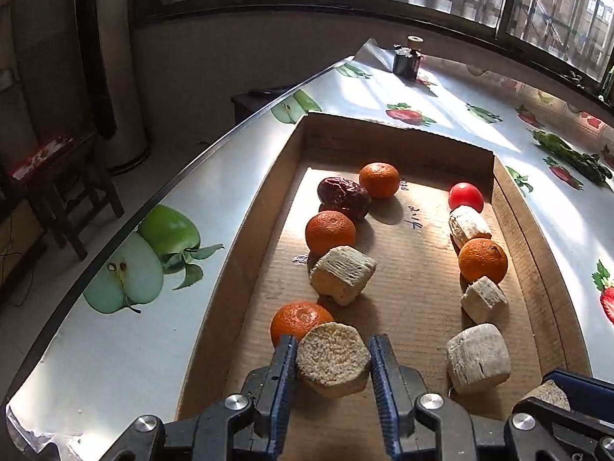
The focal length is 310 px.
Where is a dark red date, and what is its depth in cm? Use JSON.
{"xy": [343, 196], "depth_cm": 21.3}
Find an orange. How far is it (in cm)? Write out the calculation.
Position in the image: (298, 321)
Edges: (270, 335), (321, 305)
Apparent size = √((321 - 270)² + (335 - 305)²) = 59 px
True size ≈ 2.9 cm
Depth = focal length × true size / apparent size = 310 × 2.9 / 59 = 15.2 cm
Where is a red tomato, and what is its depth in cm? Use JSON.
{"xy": [466, 196], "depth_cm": 23.0}
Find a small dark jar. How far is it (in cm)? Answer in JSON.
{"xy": [408, 58], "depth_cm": 52.7}
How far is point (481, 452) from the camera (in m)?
0.06
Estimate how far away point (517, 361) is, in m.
0.16
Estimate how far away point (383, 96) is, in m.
0.45
